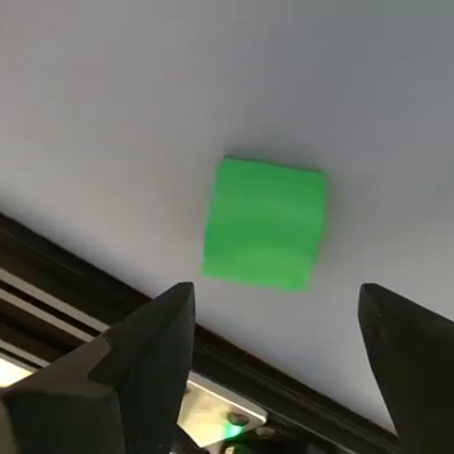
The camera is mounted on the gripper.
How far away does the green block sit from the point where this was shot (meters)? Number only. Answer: 0.104
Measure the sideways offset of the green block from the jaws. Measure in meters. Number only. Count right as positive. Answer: -0.006
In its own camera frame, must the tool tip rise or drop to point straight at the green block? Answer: up
